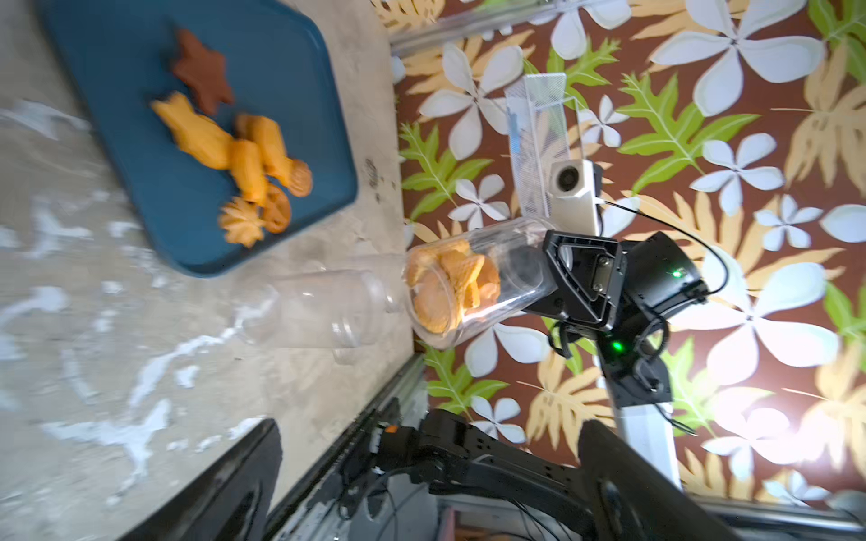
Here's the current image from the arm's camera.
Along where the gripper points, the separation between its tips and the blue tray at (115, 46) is 18 centimetres.
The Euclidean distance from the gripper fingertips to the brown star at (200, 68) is 30 centimetres.
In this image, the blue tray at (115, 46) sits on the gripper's left.
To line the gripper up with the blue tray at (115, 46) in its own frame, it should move 21 centimetres left and 12 centimetres up.
